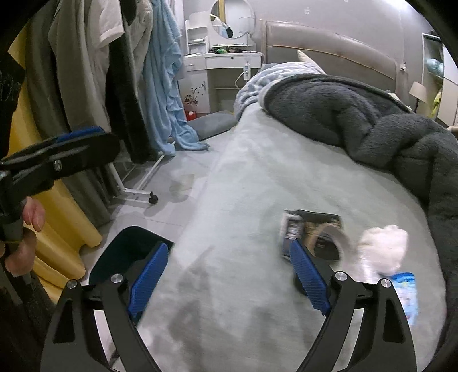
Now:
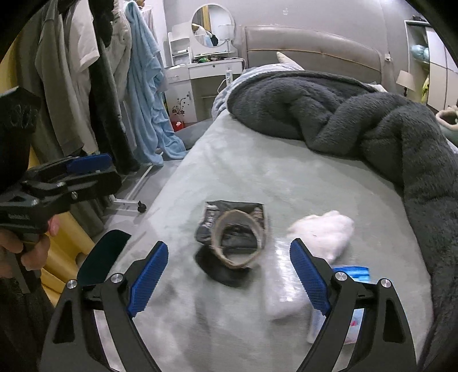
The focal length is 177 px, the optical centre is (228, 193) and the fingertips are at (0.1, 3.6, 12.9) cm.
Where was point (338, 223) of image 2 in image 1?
[403, 237]
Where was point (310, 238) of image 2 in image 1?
[386, 250]
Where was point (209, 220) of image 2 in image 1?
[292, 231]
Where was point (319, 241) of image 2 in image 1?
[392, 253]
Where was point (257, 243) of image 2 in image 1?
[339, 254]
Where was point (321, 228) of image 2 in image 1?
[393, 242]
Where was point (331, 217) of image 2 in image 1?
[398, 232]
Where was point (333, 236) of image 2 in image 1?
[401, 248]
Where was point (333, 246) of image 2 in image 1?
[400, 256]
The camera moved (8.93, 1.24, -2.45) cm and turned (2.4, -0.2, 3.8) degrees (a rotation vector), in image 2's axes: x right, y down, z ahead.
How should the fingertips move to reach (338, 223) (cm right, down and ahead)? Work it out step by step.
Same point in image 1: (403, 237)
Lens distortion: too large to triangulate
Depth by eye ≈ 13.3 cm
Right of the camera ≈ 9.7 cm
Down from the camera ≈ 2.6 cm
From the fingertips = (right, down, depth) - fingertips = (9.7, 2.6, 13.3) - (0.1, 3.6, 12.9) = (9.6, -1.0, 0.4) cm
If I closed now, would that point be between the fingertips? no
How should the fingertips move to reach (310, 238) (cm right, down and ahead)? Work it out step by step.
Same point in image 1: (386, 250)
Lens distortion: too large to triangulate
Depth by eye ≈ 13.6 cm
Right of the camera ≈ 7.0 cm
Down from the camera ≈ 3.9 cm
From the fingertips = (right, down, depth) - fingertips = (7.0, 3.9, 13.6) - (0.1, 3.6, 12.9) = (6.9, 0.3, 0.7) cm
If I closed now, would that point be between the fingertips? no
